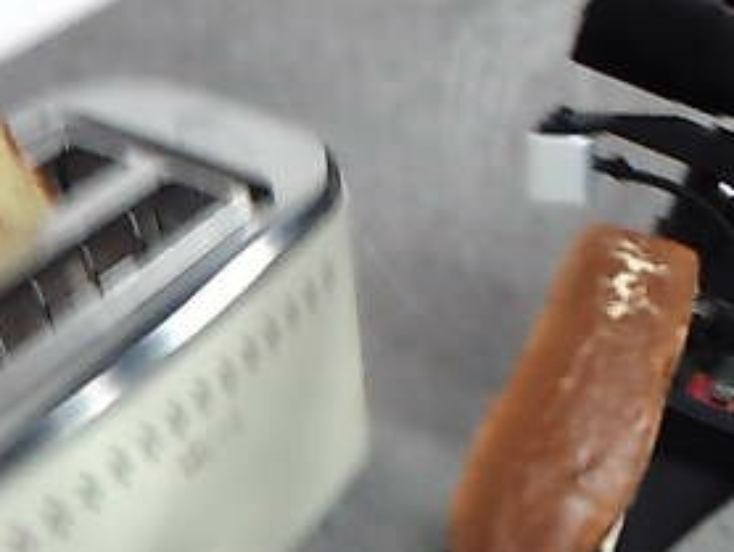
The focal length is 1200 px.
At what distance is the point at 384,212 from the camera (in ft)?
2.544

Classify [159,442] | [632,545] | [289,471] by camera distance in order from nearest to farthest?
[632,545], [159,442], [289,471]

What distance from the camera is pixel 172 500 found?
1.460ft

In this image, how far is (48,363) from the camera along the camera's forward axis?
15.97 inches

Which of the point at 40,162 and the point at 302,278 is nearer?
the point at 302,278

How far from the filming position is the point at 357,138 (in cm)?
84.7

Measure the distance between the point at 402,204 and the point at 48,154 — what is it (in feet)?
1.006

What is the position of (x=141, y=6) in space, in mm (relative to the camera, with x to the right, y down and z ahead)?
(-182, -220, 1030)

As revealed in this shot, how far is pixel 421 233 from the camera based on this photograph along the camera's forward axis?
755 millimetres

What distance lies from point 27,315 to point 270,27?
586mm

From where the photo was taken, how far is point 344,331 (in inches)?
20.47

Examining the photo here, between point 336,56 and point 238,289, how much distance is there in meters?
0.533

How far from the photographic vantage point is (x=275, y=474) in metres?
0.503

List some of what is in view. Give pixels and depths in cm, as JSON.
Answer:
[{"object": "bread", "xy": [561, 468], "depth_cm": 11.6}, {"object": "toaster", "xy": [56, 468], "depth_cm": 39.0}]

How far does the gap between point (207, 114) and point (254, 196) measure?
0.224ft

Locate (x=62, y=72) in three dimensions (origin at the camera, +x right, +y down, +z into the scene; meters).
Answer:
(-0.225, -0.151, 0.947)

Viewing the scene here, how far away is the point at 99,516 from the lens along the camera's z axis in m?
0.415

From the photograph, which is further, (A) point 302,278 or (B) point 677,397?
(A) point 302,278
